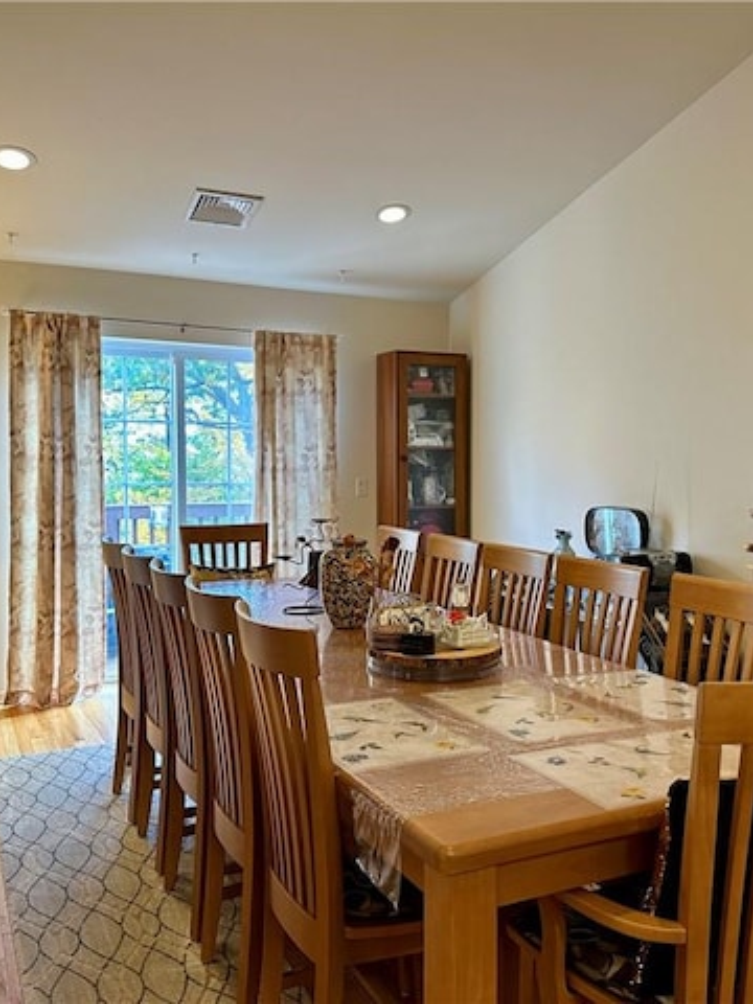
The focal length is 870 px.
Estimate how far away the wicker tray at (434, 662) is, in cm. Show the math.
Edge pixels: (367, 667), (501, 662)
True span ≈ 33.0 cm
Apparent span = √((501 − 367)² + (667 − 662)²) = 134 px
Distance = focal length × true span / apparent span = 870 × 33.0 / 134 = 214.3 cm
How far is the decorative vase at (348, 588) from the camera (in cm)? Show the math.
Edge pixels: (348, 535), (348, 630)
True span ≈ 29.3 cm
Apparent span = 630 − 535 = 95 px
Distance = focal length × true span / apparent span = 870 × 29.3 / 95 = 268.3 cm
